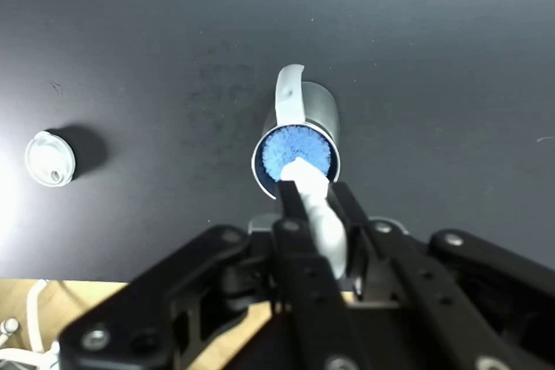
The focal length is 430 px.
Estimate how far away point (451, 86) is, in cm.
57.7
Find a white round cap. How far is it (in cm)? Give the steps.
Position in the image: (50, 155)
Opposite edges: (25, 150), (73, 169)
Size in pixels = sqrt((73 - 25)^2 + (169 - 150)^2) = 52 px
Actual size: about 9.0 cm
Distance = focal length * actual size / size in pixels = 430 * 9.0 / 52 = 74.4 cm
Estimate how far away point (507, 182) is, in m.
0.605
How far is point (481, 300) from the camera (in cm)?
11.5
